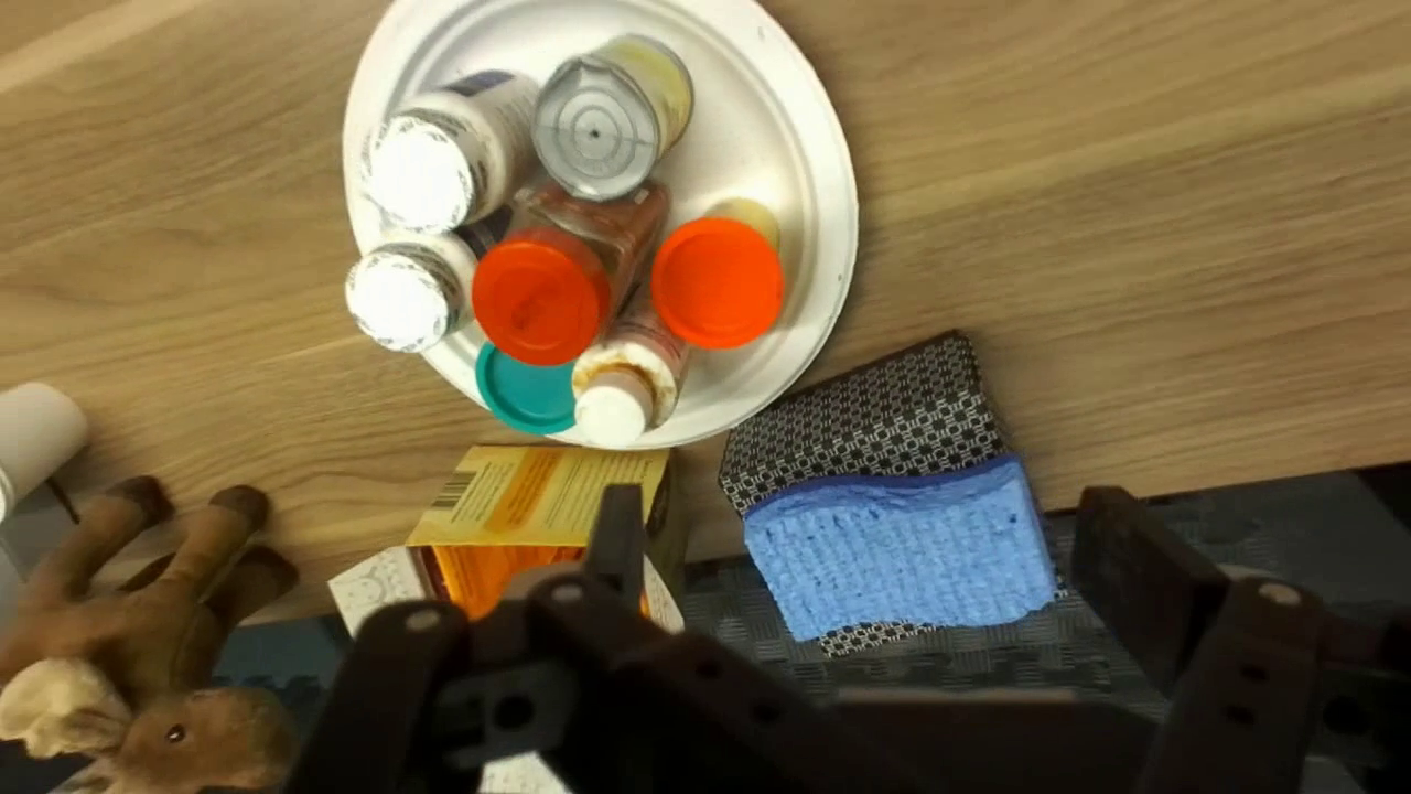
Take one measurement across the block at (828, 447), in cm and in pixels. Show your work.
Real size ≈ 11.4 cm
Endpoints: (721, 488), (984, 390)
Size in pixels = √((984 − 721)² + (488 − 390)²) = 281 px
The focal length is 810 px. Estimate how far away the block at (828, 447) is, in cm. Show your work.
Depth = focal length × real size / size in pixels = 810 × 11.4 / 281 = 32.9 cm
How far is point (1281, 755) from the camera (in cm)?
7.8
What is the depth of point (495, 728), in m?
0.11
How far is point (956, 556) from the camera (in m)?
0.31
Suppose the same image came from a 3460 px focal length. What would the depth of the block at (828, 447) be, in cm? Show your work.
Depth = focal length × real size / size in pixels = 3460 × 11.4 / 281 = 140.4 cm
